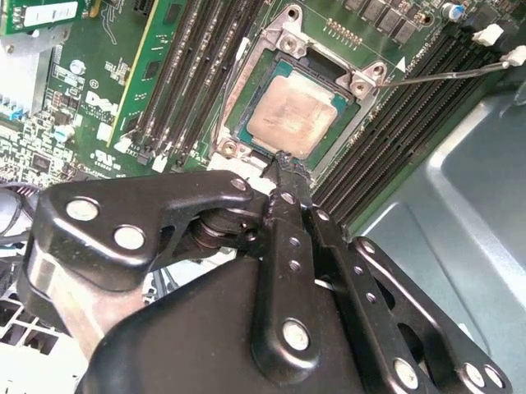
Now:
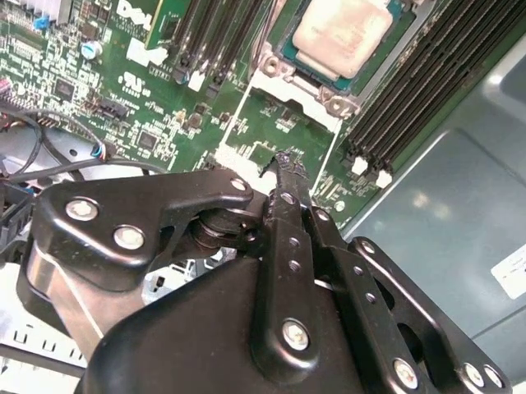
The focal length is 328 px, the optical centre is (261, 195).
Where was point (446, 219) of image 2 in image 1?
hidden
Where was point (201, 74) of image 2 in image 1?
[164, 158]
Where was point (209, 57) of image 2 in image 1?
[172, 139]
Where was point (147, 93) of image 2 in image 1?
[118, 167]
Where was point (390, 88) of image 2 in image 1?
[342, 165]
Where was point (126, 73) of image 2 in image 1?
[97, 151]
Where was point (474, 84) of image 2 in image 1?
[420, 161]
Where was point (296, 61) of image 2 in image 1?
[252, 144]
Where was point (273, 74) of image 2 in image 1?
[231, 155]
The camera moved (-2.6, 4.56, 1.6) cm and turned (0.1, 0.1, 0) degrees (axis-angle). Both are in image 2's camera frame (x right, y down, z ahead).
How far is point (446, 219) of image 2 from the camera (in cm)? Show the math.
In image 1: hidden, so can't triangulate
Estimated depth ≈ 17.6 cm
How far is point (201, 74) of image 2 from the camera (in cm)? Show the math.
In image 1: (164, 158)
Lens distortion: small
Corrected for the turn = (164, 158) rotated by (-0.1, -0.1, 0) degrees = (163, 159)
Shift in y = 159 - 74 = 85 px
Pixels from centre = 159 - 195 = -36 px
Depth = (focal length · move down - pixels from centre · move ahead) / shift = (328 · 4.56 - (-36) · 1.6) / 85 = (1495.68 - (-57.6)) / 85 = 1553.28 / 85 = 18.3 cm
